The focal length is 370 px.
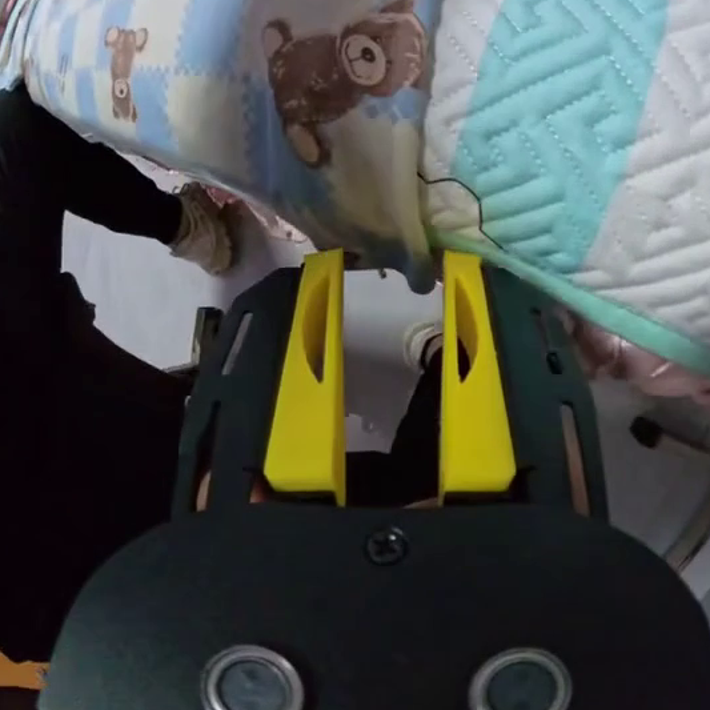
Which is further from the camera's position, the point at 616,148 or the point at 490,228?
the point at 490,228

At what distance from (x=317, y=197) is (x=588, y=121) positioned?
0.431 ft

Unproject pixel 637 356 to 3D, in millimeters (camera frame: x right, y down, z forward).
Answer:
(137, 8, 153)

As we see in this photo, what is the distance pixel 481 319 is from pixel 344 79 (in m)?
0.120

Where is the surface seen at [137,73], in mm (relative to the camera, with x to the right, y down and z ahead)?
(-160, -181, 188)

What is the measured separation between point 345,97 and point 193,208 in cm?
73.4

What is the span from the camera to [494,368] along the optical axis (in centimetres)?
8.0

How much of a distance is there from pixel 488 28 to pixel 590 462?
142 mm

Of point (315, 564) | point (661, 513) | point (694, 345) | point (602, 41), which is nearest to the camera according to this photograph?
point (315, 564)

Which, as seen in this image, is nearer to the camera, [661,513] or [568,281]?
[568,281]

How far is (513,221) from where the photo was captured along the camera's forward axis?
0.424 feet

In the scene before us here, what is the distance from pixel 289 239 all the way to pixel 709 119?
2.467ft

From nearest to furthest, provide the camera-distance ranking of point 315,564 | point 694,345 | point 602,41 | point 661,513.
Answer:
point 315,564 < point 602,41 < point 694,345 < point 661,513

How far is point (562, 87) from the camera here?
0.297 ft

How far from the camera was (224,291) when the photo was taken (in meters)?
0.871

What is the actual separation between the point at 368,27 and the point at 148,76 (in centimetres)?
16.9

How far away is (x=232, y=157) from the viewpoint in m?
0.193

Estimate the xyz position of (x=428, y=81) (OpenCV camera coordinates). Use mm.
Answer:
(27, -102, 114)

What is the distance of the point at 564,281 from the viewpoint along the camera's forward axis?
0.139m

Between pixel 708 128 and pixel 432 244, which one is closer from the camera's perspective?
pixel 708 128

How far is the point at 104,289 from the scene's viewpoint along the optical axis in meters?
1.101

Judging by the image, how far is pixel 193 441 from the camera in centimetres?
7.5

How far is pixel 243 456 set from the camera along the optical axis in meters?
0.071
